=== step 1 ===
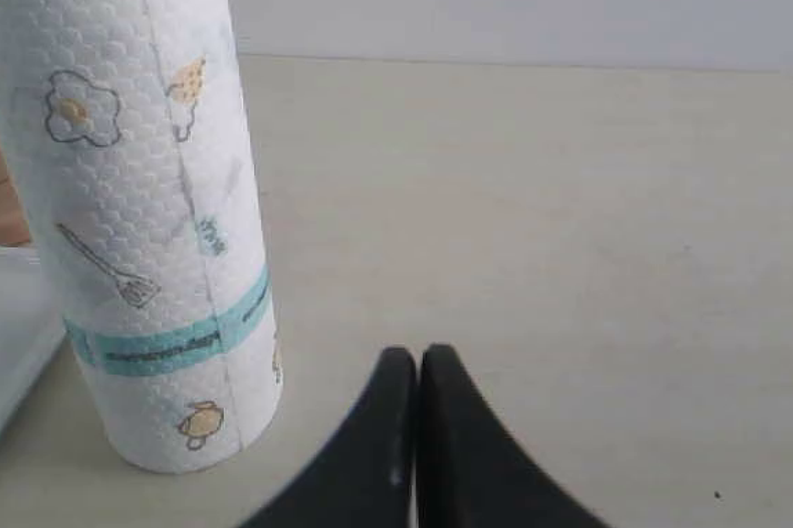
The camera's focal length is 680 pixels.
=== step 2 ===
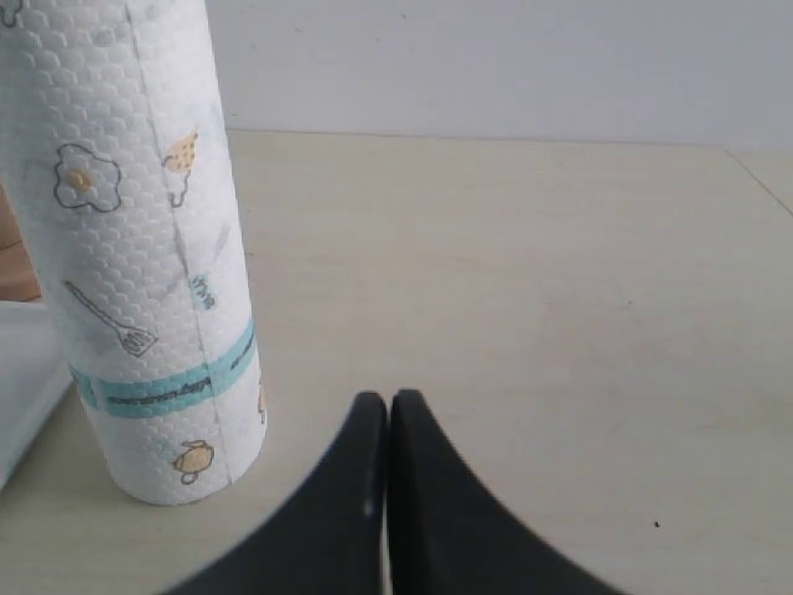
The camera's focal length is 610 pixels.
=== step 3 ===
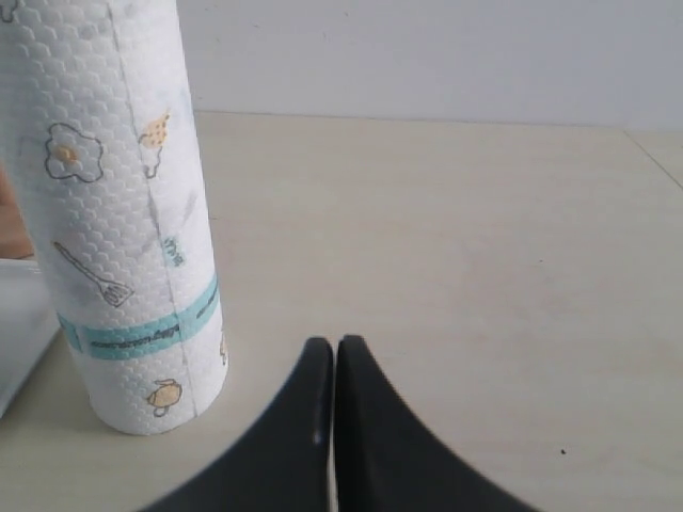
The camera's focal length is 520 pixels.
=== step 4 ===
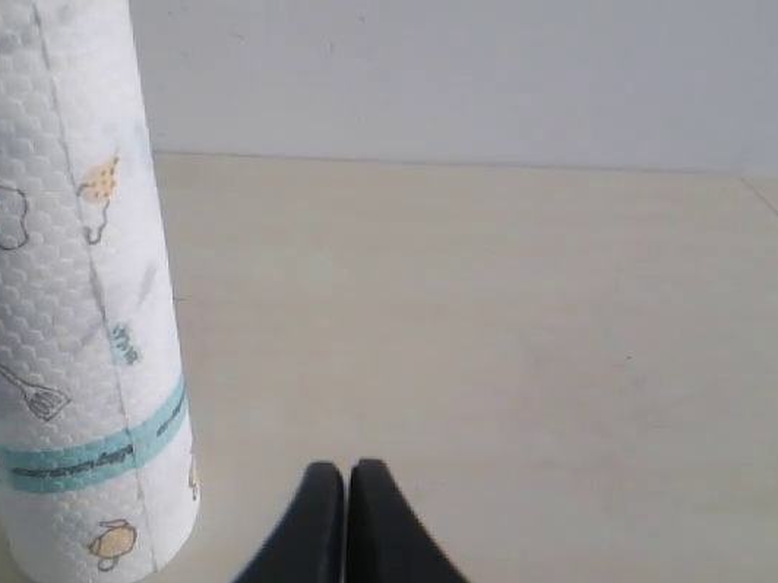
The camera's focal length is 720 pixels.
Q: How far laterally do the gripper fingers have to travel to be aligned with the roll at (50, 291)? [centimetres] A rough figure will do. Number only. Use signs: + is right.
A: -9
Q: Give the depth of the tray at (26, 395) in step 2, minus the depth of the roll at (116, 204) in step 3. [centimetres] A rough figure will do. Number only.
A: 13
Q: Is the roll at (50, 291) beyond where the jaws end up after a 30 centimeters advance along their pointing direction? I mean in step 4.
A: no
